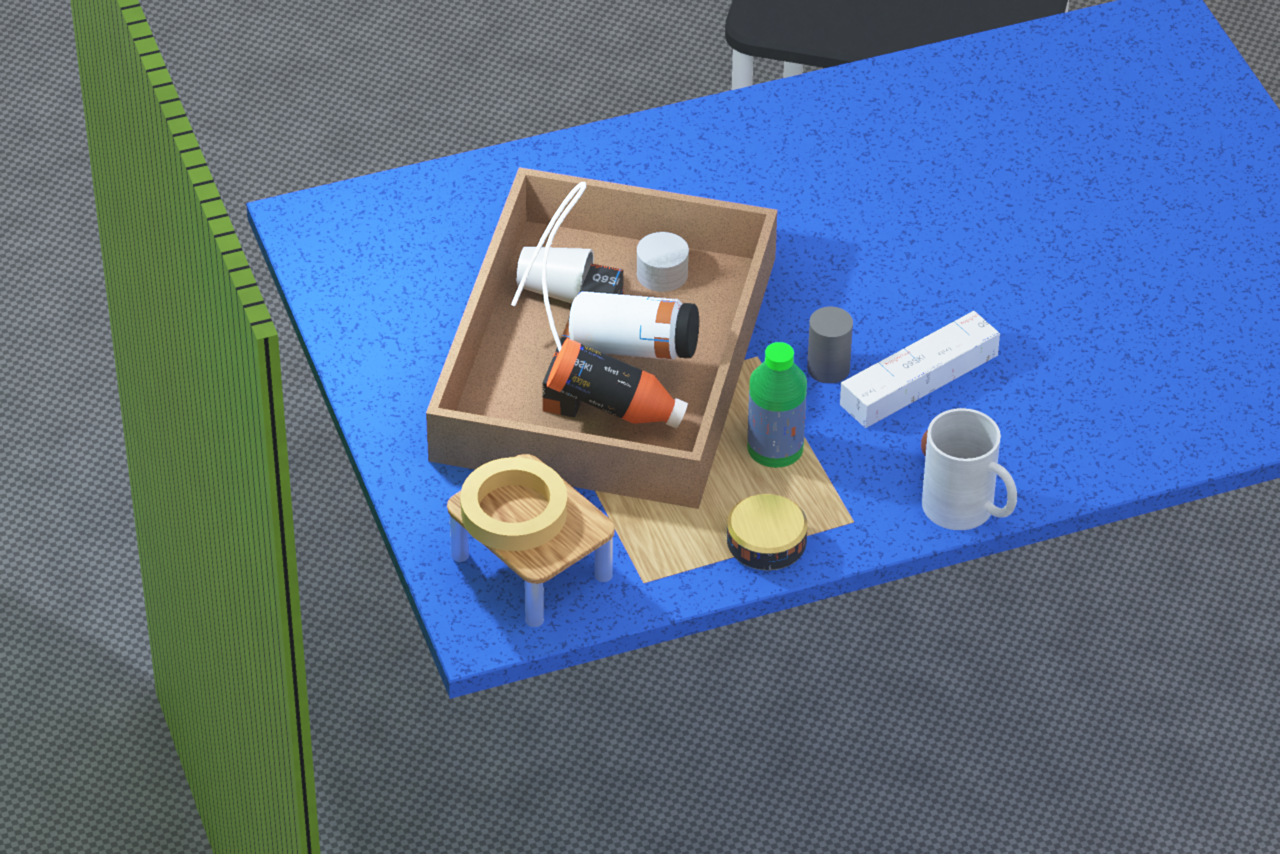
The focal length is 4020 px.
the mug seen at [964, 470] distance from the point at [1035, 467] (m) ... 0.16
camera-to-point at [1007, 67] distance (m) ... 4.81
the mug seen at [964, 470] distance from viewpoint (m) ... 4.22
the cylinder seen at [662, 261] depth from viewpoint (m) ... 4.51
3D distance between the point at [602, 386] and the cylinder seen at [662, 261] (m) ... 0.25
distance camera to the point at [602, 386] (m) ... 4.32
